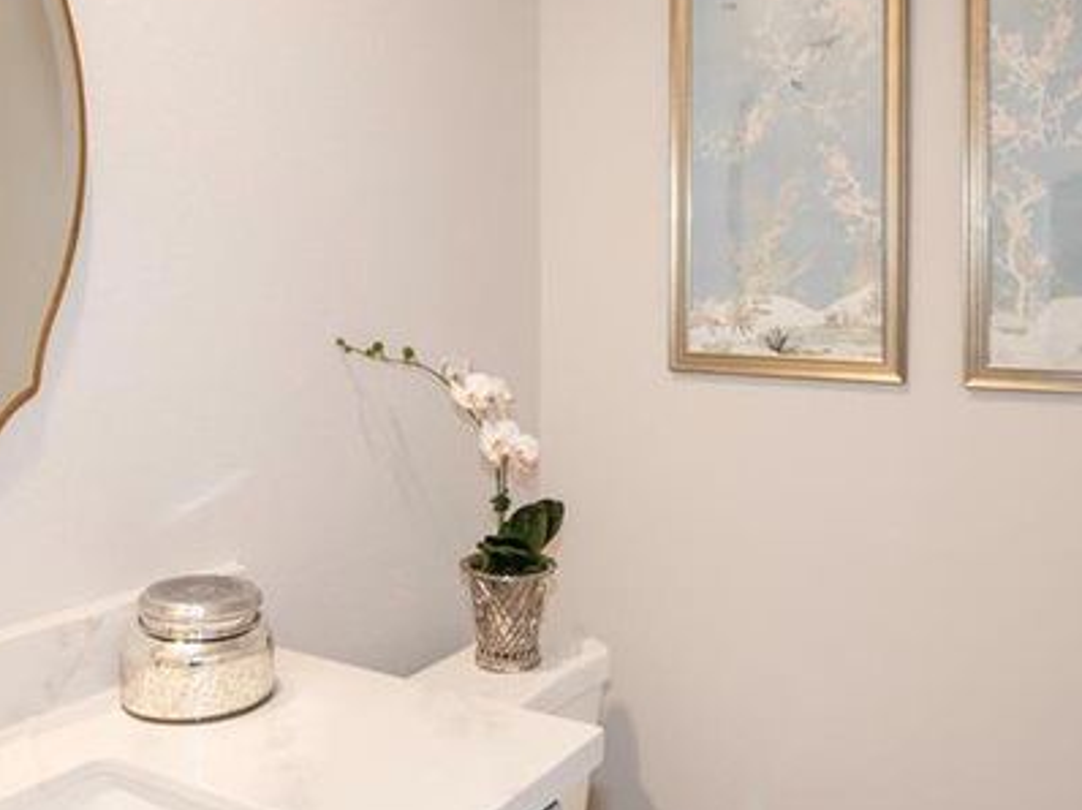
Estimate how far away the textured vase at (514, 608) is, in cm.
184.3
